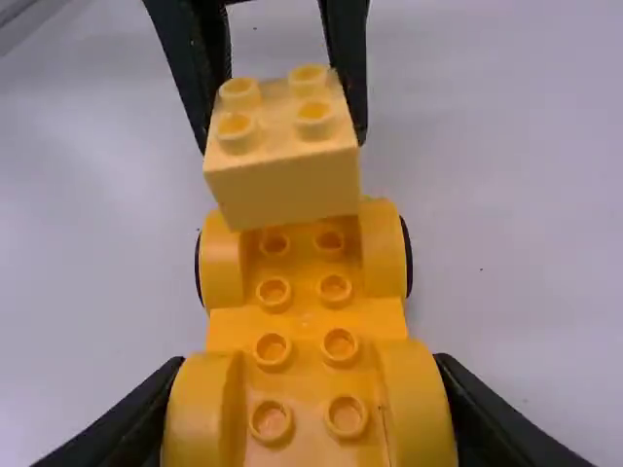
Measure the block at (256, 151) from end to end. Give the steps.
Actual size ≈ 3.1 cm
Edges: (203, 161), (355, 135)
Apparent size = √((355 − 203)² + (161 − 135)²) = 154 px
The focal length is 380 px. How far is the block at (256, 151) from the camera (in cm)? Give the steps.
Depth = focal length × actual size ÷ apparent size = 380 × 3.1 ÷ 154 = 7.6 cm
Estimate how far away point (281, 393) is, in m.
0.082
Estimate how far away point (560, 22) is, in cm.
23.3
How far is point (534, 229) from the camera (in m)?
0.134
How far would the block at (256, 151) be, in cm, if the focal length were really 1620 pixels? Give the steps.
Depth = focal length × actual size ÷ apparent size = 1620 × 3.1 ÷ 154 = 32.6 cm
